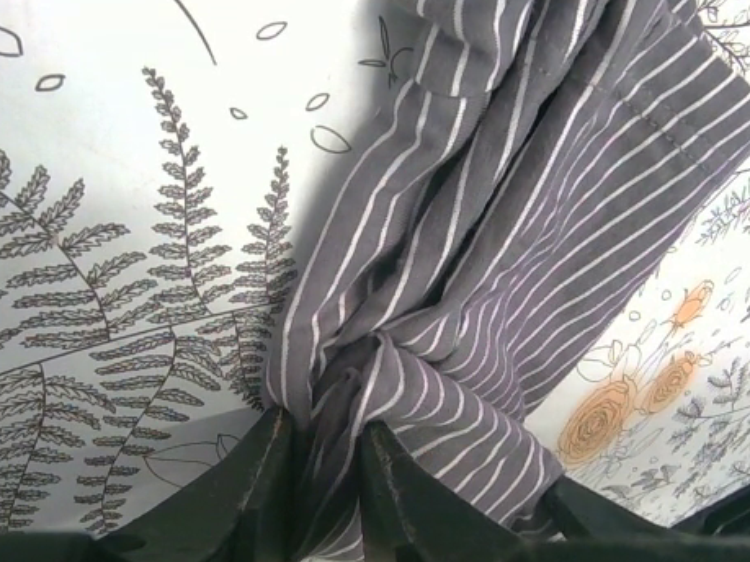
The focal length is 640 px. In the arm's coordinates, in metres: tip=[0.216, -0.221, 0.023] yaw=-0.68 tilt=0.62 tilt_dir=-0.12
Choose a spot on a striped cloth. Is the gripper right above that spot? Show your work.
Striped cloth: at (567, 118)
Where the gripper would land: (301, 402)
Offset right in the image: about 0.045 m
Offset up in the image: about 0.067 m
Image right, in the arm's axes = (cos(yaw), sin(yaw)) = (cos(-0.68), sin(-0.68)) = (0.778, -0.629)
Image up, in the arm's axes = (-sin(yaw), cos(yaw)) = (0.629, 0.778)
Move = offset right * image right + offset up * image up = 0.045 * (0.778, -0.629) + 0.067 * (0.629, 0.778) = (0.077, 0.024) m
Target = tip + move = (0.216, -0.221) + (0.077, 0.024) = (0.293, -0.197) m
Length of the move = sqrt(0.077^2 + 0.024^2) = 0.081 m
Lined up (within 0.02 m)? 0.081 >= 0.02, so no
